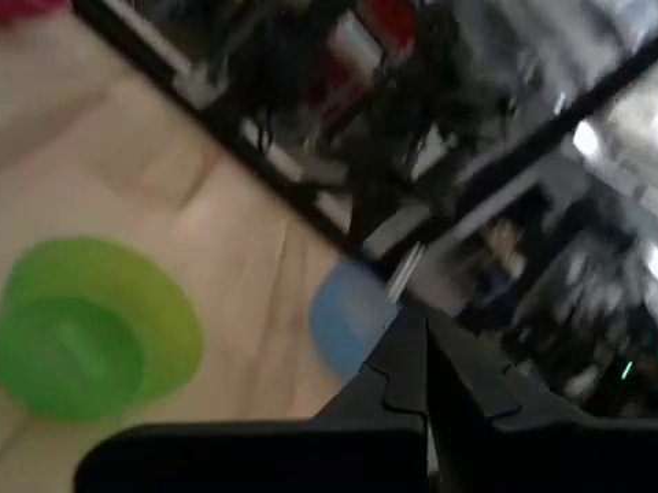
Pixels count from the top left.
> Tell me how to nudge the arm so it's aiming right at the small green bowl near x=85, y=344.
Move 0.205 meters to the left and 0.097 meters down to align with the small green bowl near x=85, y=344.
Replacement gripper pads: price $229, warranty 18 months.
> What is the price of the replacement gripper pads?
$229
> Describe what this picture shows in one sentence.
A tilted, blurry view past a black gripper shows a green bowl and a blue object on a light tan surface, with a cluttered background behind.
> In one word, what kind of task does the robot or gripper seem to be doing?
Manipulation
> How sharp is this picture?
Quite blurry
